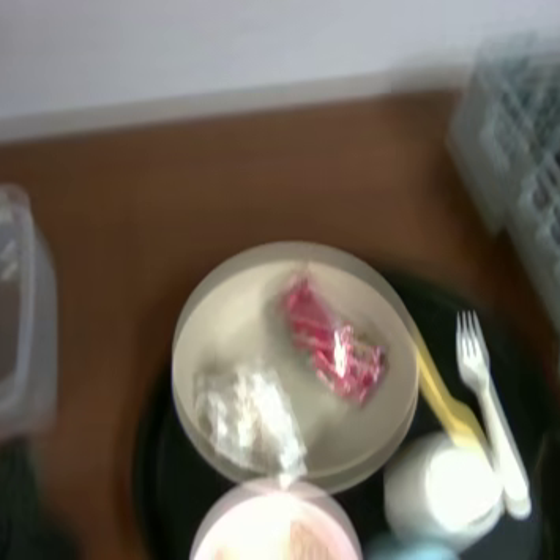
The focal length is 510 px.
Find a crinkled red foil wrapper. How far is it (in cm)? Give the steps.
Position in the image: (347, 360)
Opposite edges: (283, 298), (374, 385)
Apparent span = sqrt((374 - 283)^2 + (385 - 298)^2) = 126 px
Physical span: about 11.3 cm
Distance = focal length * physical span / apparent span = 510 * 11.3 / 126 = 45.7 cm
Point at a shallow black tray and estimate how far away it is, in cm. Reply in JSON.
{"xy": [180, 486], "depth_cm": 41.3}
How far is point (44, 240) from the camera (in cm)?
53.2
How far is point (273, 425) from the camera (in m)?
0.402
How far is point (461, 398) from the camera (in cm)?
46.1
